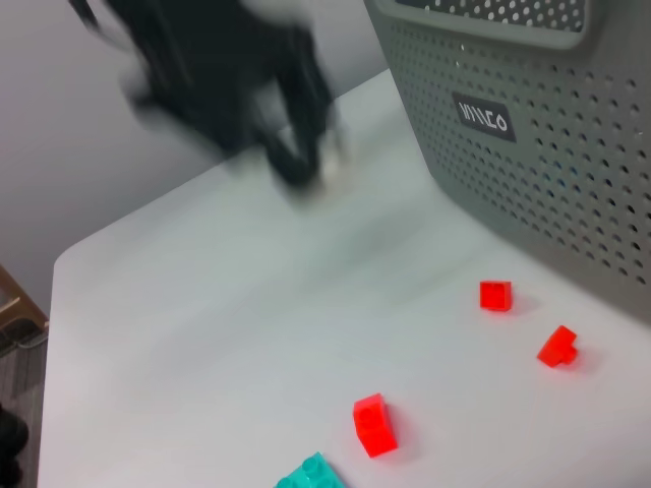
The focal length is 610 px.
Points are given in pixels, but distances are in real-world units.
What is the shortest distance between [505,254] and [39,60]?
22.50 inches

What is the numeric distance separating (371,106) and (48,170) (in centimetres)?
40.4

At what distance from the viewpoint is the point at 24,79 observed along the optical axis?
2.307 ft

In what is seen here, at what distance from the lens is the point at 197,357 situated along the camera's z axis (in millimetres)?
449

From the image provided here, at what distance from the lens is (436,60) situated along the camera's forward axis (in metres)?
0.347

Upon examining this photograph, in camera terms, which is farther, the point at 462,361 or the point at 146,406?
the point at 146,406

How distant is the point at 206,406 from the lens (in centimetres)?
40.2

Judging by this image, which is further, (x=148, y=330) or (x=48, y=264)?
(x=48, y=264)

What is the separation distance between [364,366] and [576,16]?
350 millimetres

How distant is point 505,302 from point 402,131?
28.7 cm

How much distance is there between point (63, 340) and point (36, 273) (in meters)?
0.320

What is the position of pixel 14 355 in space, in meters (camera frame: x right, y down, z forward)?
(-1.083, 0.367, 2.129)

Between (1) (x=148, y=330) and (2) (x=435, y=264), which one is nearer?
(2) (x=435, y=264)

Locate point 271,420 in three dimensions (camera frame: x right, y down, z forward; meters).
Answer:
(-0.036, 0.103, 0.369)

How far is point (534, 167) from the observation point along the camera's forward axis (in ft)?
1.029

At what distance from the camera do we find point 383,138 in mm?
608

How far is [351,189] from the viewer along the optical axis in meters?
0.553

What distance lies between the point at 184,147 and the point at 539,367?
1.916 ft

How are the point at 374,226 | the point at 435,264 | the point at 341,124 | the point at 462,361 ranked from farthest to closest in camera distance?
the point at 341,124 > the point at 374,226 > the point at 435,264 > the point at 462,361

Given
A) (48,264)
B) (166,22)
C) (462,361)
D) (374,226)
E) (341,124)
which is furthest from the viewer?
(48,264)

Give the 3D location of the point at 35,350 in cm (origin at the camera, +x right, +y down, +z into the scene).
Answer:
(-99.8, 34.4, 209.8)

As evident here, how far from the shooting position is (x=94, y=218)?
0.806 meters

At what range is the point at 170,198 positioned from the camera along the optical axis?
71.2cm
